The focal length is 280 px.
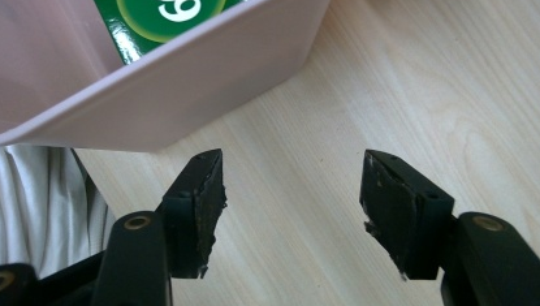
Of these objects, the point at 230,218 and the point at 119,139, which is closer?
the point at 119,139

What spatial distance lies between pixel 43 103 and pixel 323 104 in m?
0.208

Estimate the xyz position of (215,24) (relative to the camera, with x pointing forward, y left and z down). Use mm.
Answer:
(84, 16, -39)

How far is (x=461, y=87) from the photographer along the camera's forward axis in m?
0.213

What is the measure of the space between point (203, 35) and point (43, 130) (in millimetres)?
58

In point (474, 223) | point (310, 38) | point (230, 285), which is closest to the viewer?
point (474, 223)

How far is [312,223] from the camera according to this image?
20.7 cm

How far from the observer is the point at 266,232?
0.207m

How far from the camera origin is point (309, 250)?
0.206 m

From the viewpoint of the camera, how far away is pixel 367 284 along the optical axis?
0.673 ft

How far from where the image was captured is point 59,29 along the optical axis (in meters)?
0.212

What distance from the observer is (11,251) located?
224 mm

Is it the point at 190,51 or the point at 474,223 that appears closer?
the point at 474,223

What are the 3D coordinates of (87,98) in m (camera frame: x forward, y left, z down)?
(0.083, 0.054, -0.016)

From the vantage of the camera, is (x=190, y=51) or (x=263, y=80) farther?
(x=263, y=80)

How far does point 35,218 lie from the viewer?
235 millimetres

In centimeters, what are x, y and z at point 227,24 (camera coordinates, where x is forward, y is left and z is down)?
(8.7, 1.3, -4.0)

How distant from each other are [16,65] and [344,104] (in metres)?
0.247

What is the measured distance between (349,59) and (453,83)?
0.081 metres

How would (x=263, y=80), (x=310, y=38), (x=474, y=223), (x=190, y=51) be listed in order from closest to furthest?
(x=474, y=223)
(x=190, y=51)
(x=310, y=38)
(x=263, y=80)

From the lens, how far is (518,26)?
215mm

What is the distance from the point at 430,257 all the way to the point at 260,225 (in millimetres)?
145

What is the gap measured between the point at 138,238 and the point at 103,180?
6.83 inches
